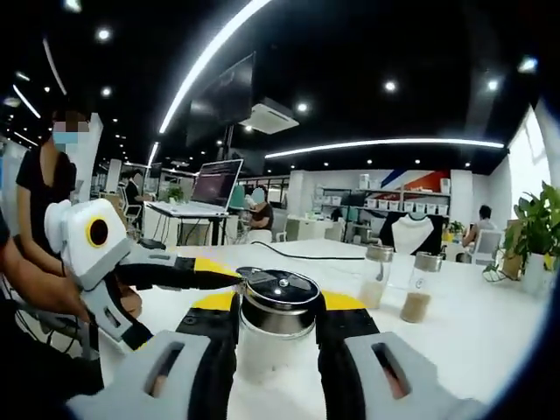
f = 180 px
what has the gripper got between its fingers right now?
a round container with a shiny dark lid
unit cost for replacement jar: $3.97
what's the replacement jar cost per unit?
$3.97
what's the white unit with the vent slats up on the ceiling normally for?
cooling or heating the room
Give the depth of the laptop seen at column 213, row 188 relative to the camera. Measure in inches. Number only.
32.1
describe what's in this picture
A gripper with yellow-tipped fingers is at a round lidded container on a white table, with two small jars to the right and people at desks in an open office behind.
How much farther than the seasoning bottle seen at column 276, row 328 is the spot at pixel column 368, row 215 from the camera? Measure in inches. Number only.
188.2
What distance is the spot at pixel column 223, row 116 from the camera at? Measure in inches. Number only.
27.6
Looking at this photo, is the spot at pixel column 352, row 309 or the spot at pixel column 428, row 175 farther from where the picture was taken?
spot at pixel column 428, row 175
